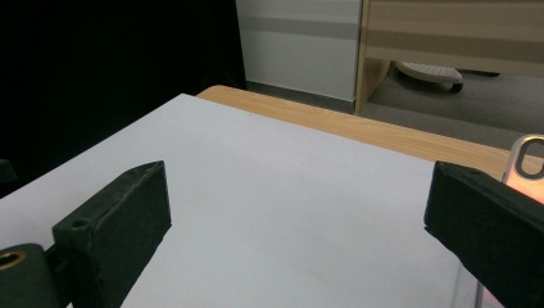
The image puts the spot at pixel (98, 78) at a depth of 1.128 m.
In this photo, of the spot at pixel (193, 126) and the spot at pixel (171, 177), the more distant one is the spot at pixel (193, 126).
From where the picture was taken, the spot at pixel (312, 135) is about 0.445 m away.
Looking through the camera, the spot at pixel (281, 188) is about 0.364 m away.
